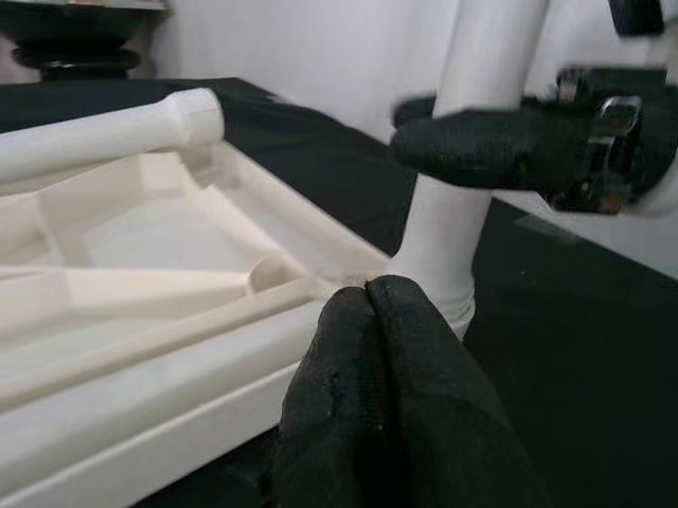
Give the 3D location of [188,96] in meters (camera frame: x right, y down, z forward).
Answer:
(-0.133, -0.130, 0.358)

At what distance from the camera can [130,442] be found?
14.9 centimetres

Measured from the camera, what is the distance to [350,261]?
294 millimetres

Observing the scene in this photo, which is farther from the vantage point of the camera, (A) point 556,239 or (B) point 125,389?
(A) point 556,239

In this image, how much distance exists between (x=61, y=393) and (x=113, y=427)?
26 millimetres

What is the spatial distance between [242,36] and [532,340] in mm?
721

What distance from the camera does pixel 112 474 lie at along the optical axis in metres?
0.148

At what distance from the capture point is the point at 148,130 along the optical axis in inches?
13.56

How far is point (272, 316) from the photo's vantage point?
216 millimetres

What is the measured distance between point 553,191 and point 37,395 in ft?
0.704

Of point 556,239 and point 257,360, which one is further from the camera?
point 556,239

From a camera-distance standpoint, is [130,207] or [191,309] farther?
[130,207]

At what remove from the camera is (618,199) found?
15.6cm

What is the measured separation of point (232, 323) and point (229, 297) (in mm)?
26

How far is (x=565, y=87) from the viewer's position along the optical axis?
0.174m

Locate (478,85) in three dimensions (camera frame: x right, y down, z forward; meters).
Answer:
(0.051, -0.064, 0.163)

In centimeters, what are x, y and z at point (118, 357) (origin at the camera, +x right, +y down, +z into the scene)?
(-10.0, 4.7, 18.5)

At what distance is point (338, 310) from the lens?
82 millimetres

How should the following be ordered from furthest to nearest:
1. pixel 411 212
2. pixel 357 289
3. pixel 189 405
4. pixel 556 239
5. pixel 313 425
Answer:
pixel 556 239
pixel 411 212
pixel 189 405
pixel 357 289
pixel 313 425

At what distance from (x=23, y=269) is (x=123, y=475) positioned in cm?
13.4

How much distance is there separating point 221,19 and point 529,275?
0.732 meters

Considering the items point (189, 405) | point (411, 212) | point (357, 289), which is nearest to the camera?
point (357, 289)

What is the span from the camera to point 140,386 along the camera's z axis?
0.170 m
